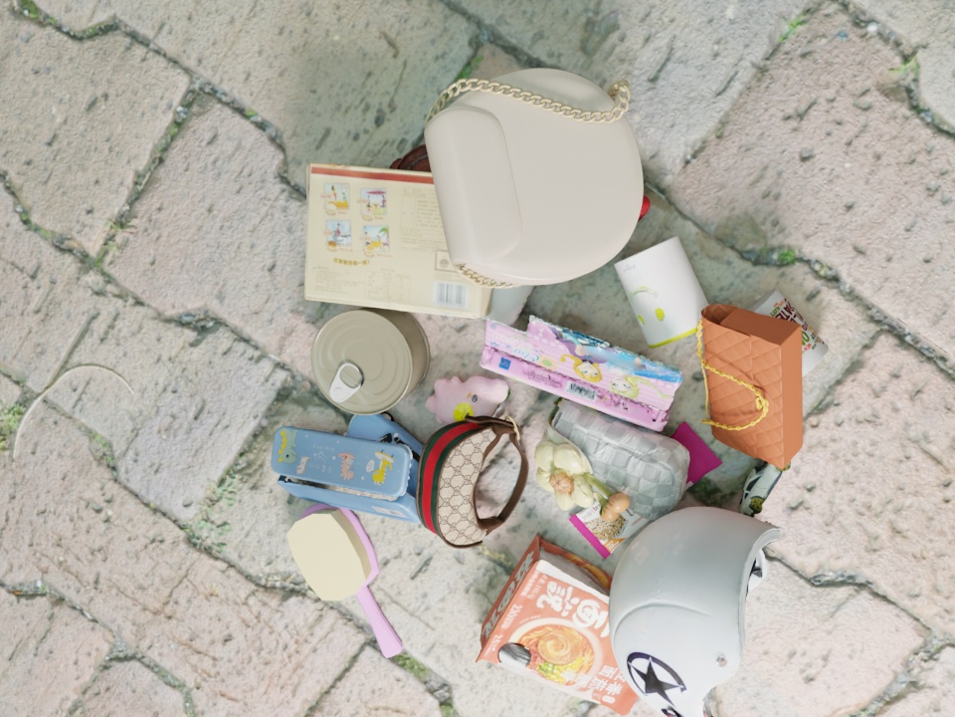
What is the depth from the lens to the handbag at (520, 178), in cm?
92.8
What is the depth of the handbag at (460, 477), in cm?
110.6
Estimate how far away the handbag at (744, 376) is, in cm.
101.0
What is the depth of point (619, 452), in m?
1.000
